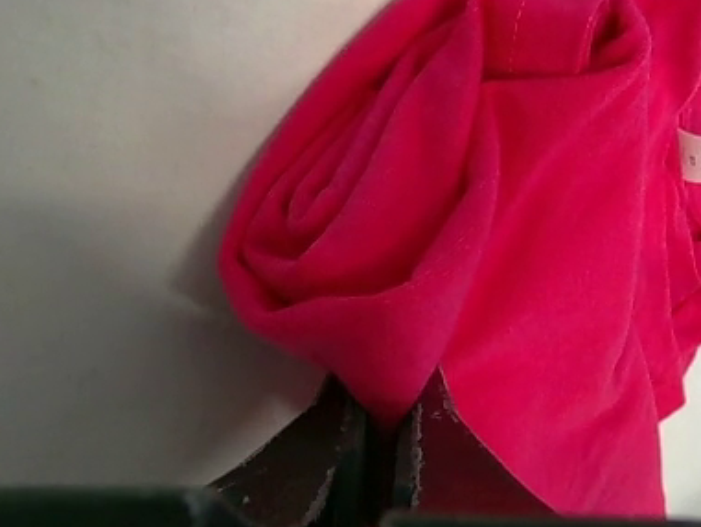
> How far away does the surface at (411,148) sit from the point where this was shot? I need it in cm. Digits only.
13.7
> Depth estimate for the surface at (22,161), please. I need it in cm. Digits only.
10.9
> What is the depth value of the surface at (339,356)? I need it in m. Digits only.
0.123
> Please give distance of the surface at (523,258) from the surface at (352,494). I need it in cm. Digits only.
10.0
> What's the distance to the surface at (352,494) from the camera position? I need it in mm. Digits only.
77
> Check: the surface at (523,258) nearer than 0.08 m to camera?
no
